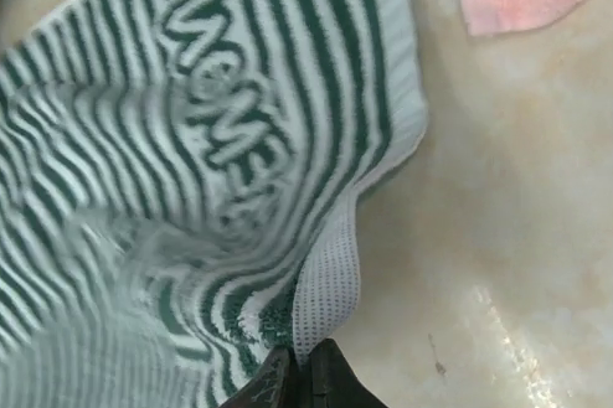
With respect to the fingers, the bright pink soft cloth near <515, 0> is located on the right.
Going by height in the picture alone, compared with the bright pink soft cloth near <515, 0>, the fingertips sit lower.
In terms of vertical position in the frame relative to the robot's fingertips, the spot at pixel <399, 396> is further down.
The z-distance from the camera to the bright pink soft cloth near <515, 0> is 21.6 centimeters.
